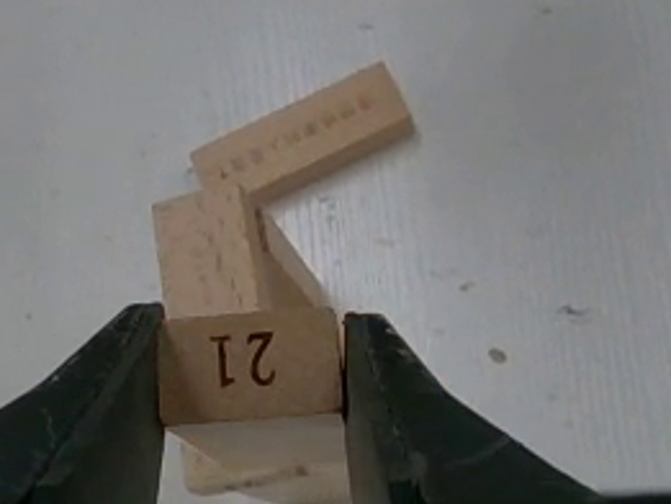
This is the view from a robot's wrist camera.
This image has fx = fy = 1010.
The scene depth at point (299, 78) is 36 cm.
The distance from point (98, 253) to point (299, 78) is 10 cm.
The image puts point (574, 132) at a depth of 34 cm.
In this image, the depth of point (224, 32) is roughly 38 cm.
